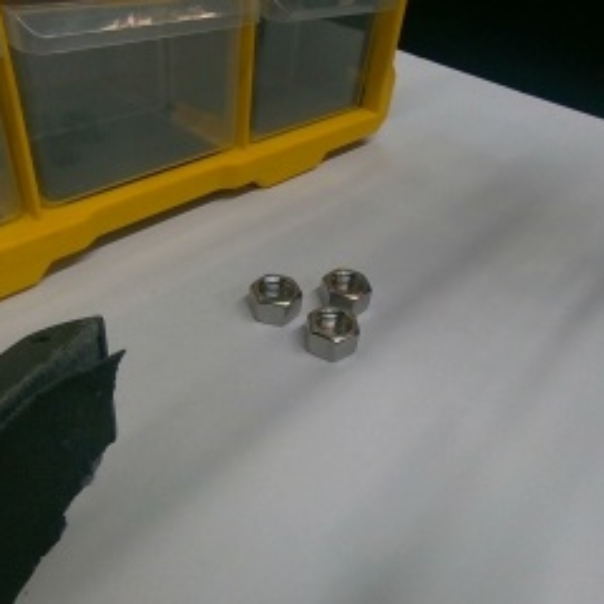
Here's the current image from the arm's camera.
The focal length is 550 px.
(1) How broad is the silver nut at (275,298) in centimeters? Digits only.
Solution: 2.3
